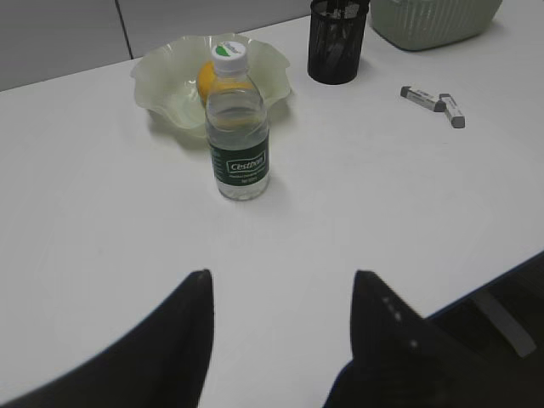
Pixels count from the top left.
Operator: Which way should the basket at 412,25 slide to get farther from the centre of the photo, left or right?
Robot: Right.
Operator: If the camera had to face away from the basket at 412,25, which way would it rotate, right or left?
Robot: Left.
